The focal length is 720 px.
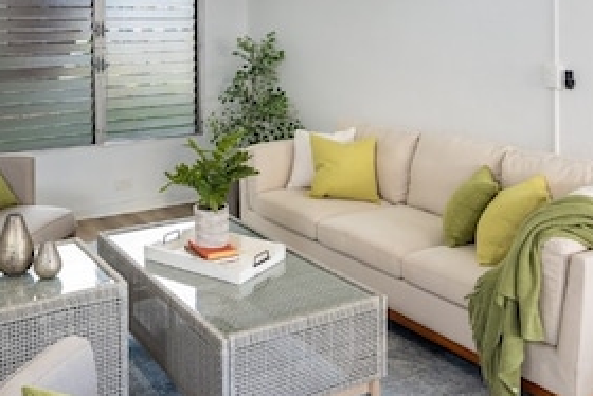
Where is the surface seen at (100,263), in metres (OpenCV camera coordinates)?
(-0.73, 0.24, 2.65)

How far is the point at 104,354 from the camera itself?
2374 mm

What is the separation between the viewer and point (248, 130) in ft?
18.0

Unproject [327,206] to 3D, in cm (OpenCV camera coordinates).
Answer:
(16, 4, 401)

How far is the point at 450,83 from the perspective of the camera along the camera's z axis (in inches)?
165

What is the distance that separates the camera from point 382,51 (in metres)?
4.61

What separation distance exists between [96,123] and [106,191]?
0.53 m

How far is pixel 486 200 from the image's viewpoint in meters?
3.27

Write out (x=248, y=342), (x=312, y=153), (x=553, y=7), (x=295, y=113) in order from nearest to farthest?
1. (x=248, y=342)
2. (x=553, y=7)
3. (x=312, y=153)
4. (x=295, y=113)

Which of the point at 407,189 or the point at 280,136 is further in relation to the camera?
the point at 280,136

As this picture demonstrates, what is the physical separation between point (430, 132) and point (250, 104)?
1.84m

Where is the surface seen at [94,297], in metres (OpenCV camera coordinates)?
(-0.67, 0.33, 2.34)

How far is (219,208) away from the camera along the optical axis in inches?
117

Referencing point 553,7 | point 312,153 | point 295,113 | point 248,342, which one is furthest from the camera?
point 295,113

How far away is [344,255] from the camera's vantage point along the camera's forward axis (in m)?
3.63

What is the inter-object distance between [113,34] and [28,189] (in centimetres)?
177

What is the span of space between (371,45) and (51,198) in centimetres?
252

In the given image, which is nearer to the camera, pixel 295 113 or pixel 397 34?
pixel 397 34

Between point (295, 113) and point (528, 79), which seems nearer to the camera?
point (528, 79)

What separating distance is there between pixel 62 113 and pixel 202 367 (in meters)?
3.29

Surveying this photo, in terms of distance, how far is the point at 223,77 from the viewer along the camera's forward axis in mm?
5838

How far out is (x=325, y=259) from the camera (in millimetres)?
3782

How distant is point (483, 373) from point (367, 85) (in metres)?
2.45
